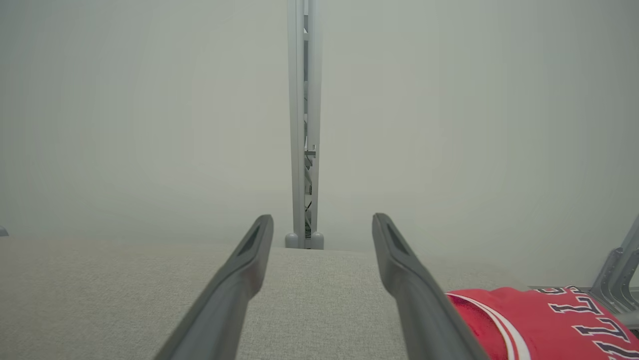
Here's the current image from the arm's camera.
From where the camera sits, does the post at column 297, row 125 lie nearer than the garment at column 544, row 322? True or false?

false

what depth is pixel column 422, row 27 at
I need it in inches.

roughly 21.4 in

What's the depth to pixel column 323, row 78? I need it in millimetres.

roughly 591 mm

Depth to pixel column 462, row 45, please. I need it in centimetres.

roughly 54.8 cm

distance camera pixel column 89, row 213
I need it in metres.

roughly 0.720 m

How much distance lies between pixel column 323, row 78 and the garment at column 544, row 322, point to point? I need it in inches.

roughly 23.0 in

